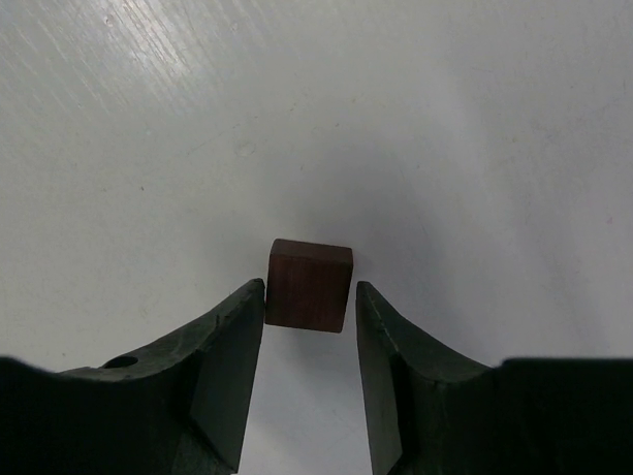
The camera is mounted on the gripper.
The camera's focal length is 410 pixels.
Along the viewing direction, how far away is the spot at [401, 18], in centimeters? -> 12.1 cm
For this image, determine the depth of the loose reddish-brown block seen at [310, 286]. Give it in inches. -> 5.6 in
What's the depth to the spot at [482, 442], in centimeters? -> 3.7 cm
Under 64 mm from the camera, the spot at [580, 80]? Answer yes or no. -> no
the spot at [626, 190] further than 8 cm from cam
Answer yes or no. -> yes
